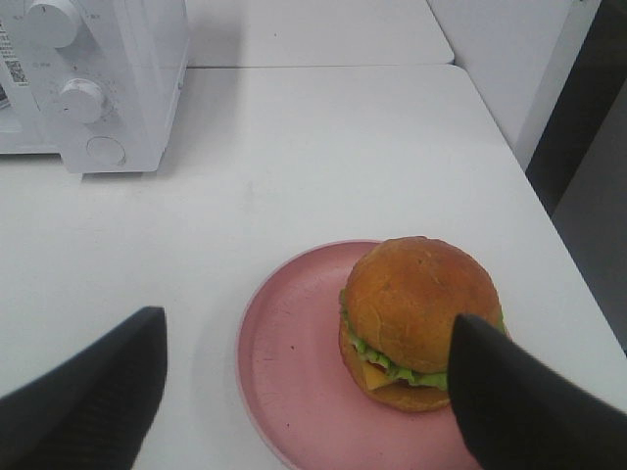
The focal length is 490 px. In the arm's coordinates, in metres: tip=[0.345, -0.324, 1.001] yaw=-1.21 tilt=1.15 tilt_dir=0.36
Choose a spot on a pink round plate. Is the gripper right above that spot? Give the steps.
Pink round plate: pixel (295, 372)
Spot straight below the gripper: below the picture
Error right in the picture ≈ -0.005 m
Error up in the picture ≈ 0.116 m
Picture right, in the arm's axes = (cos(yaw), sin(yaw)) = (cos(-1.21), sin(-1.21)) = (0.353, -0.936)
Picture up, in the arm's axes = (-sin(yaw), cos(yaw)) = (0.936, 0.353)
Move = error right × picture right + error up × picture up = -0.005 × (0.353, -0.936) + 0.116 × (0.936, 0.353) = (0.107, 0.046) m
Goal = tip + move = (0.345, -0.324) + (0.107, 0.046) = (0.452, -0.278) m
Length of the move = √(0.107² + 0.046²) = 0.116 m
Lined up (within 0.02 m)? 0.116 ≥ 0.02, so no
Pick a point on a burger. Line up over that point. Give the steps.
Burger: pixel (416, 317)
Spot straight below the gripper: below the picture
Error right in the picture ≈ 0.069 m
Error up in the picture ≈ 0.106 m
Picture right, in the arm's axes = (cos(yaw), sin(yaw)) = (cos(-1.21), sin(-1.21)) = (0.353, -0.936)
Picture up, in the arm's axes = (-sin(yaw), cos(yaw)) = (0.936, 0.353)
Move = error right × picture right + error up × picture up = 0.069 × (0.353, -0.936) + 0.106 × (0.936, 0.353) = (0.124, -0.027) m
Goal = tip + move = (0.345, -0.324) + (0.124, -0.027) = (0.469, -0.351) m
Length of the move = √(0.124² + (-0.027)²) = 0.127 m
Lined up before the move (within 0.02 m)? 0.127 ≥ 0.02, so no
